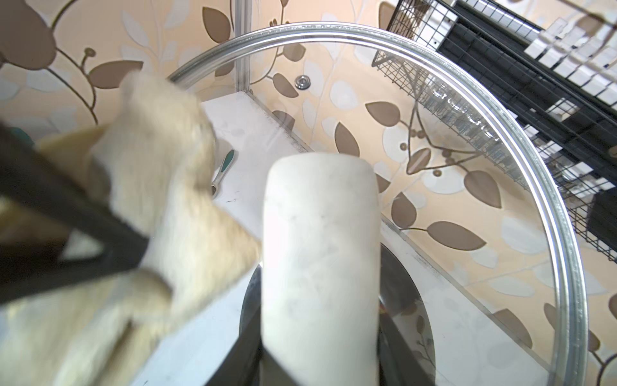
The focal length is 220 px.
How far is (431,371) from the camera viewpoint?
0.390 meters

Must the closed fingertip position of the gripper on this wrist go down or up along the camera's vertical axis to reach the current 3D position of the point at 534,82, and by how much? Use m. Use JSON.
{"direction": "up", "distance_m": 0.146}

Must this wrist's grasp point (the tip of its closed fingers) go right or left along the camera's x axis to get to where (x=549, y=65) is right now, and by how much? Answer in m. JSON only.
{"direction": "right", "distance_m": 0.210}

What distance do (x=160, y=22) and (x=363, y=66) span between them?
484mm

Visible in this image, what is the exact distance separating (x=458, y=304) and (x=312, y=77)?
2.022 feet

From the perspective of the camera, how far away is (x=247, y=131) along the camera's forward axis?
63.9 cm

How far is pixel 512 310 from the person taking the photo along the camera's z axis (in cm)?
52.6

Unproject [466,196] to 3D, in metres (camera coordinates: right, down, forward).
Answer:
(0.325, 0.014, 0.455)

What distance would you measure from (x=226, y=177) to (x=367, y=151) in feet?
1.164

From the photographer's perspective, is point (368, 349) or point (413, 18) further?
point (413, 18)

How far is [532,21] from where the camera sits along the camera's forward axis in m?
0.289

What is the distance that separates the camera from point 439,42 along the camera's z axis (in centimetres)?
23.2

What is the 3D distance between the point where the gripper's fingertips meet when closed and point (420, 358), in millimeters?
388

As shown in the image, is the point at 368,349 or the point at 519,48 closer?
the point at 368,349

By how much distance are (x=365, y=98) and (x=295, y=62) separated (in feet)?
0.690

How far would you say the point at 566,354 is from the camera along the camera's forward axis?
0.122 metres

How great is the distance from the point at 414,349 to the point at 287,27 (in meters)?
0.470

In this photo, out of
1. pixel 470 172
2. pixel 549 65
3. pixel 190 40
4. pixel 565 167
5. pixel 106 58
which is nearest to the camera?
pixel 549 65

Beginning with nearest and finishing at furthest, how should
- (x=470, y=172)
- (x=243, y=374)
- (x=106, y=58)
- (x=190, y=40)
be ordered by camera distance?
(x=243, y=374) → (x=470, y=172) → (x=106, y=58) → (x=190, y=40)

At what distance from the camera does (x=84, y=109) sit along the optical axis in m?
0.499

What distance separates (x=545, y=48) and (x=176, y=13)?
68.2 centimetres

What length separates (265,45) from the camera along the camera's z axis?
0.558ft

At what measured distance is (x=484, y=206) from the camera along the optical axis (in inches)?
17.49

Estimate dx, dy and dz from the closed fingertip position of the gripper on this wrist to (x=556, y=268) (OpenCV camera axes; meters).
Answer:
(0.125, -0.012, 0.020)

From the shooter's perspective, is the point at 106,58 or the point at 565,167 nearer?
the point at 565,167

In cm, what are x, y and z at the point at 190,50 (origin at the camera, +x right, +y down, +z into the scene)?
(-33.2, -35.1, 58.7)

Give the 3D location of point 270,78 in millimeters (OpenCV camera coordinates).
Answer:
(-122, -309, 642)
